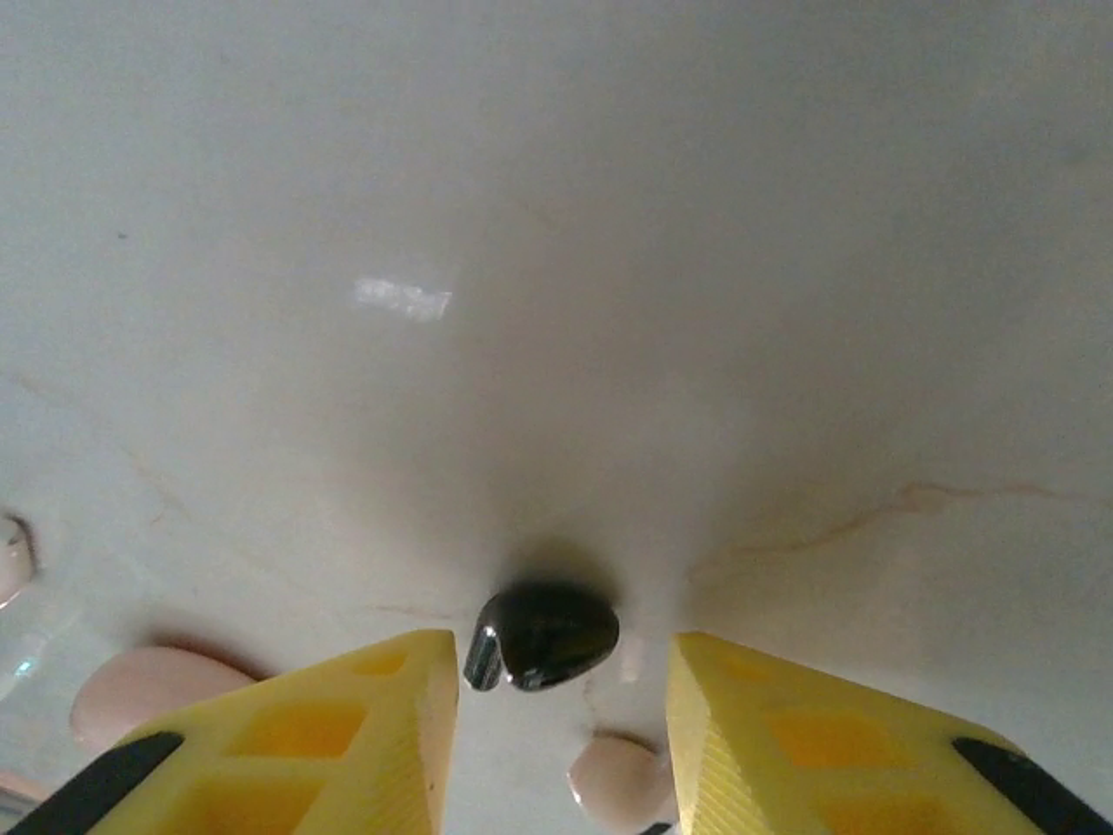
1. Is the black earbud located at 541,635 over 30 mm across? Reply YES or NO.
NO.
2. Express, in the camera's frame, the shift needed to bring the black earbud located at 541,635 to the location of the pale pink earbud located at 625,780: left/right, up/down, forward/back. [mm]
right 13 / down 31 / forward 22
